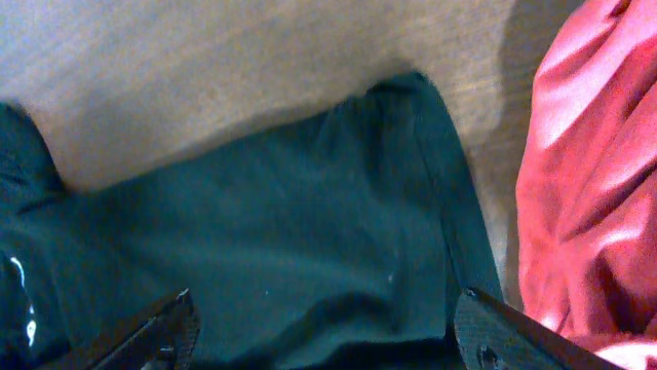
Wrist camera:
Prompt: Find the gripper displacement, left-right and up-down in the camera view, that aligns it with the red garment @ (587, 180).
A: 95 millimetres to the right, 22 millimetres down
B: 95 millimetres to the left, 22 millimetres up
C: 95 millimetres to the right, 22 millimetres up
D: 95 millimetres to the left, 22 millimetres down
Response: C: 95 millimetres to the right, 22 millimetres up

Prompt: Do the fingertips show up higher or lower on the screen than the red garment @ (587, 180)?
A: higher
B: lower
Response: B: lower

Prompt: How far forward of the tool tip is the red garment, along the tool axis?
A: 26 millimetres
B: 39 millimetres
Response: B: 39 millimetres

